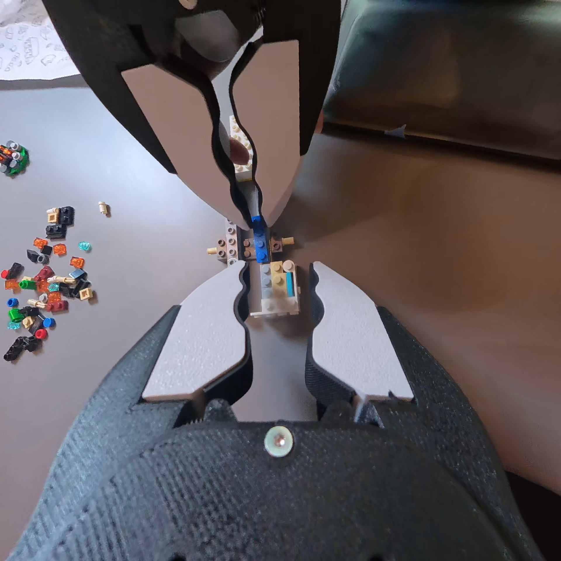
Prompt: Estimate, in the real 3D scene, the distance from the lone tan pin at (103, 208) to point (485, 273).
Response: 29.4 cm

Prompt: Estimate, in the real 3D scene, the distance from the printed sheet at (30, 46) to the dark box at (455, 75).
Response: 38.7 cm

Prompt: Estimate, in the real 3D scene, the distance from point (274, 24) to point (426, 178).
Response: 13.7 cm

Prompt: Estimate, in the real 3D scene, the distance from point (540, 78) to point (227, 259).
Response: 23.4 cm

Prompt: Estimate, in the real 3D scene, the distance from point (549, 207) to point (329, 351).
Response: 18.6 cm

Prompt: How far away does the dark box at (455, 75) sit from the point where this was shot?
Response: 15.7 cm

Prompt: What is the depth separation between the lone tan pin at (103, 208) and the printed sheet at (30, 46), the farther of the two?
Response: 3.3 cm

